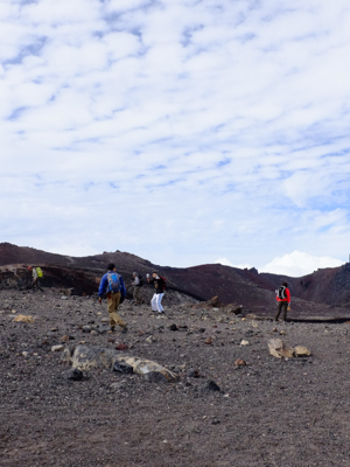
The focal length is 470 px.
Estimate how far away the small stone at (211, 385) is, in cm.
818.8
